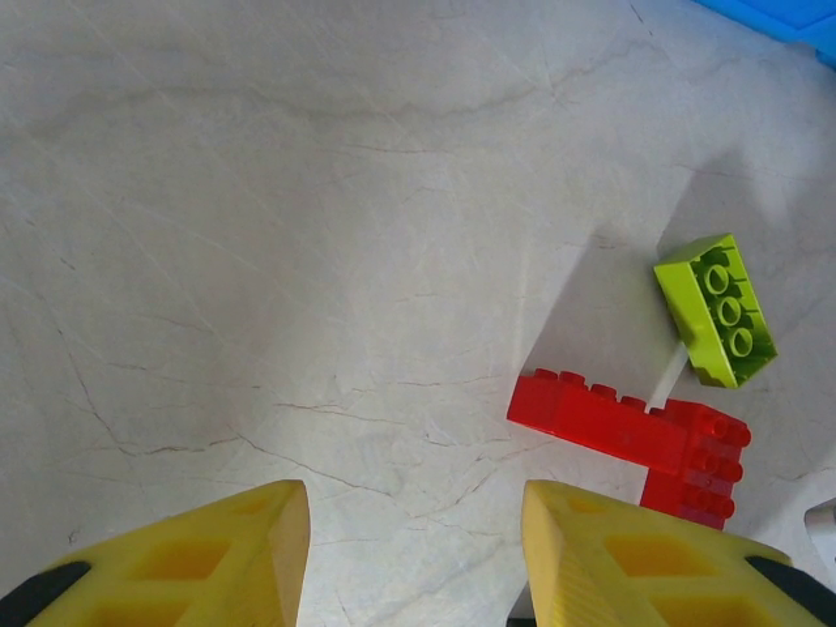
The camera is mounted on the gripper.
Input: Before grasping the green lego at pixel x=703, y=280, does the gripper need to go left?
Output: No.
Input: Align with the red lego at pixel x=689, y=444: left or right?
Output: Confirmed: right.
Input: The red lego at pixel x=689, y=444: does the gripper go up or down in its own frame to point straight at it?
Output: Go down.
